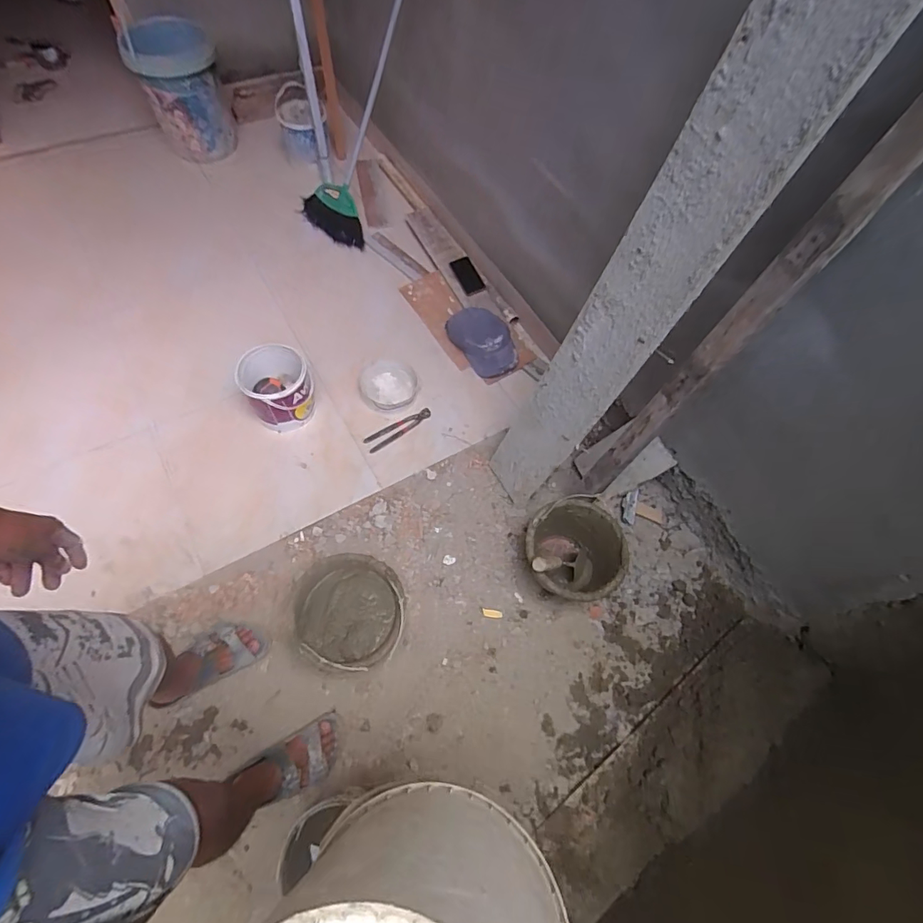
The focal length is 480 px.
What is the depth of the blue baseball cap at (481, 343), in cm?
154.0
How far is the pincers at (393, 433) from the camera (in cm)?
144.6
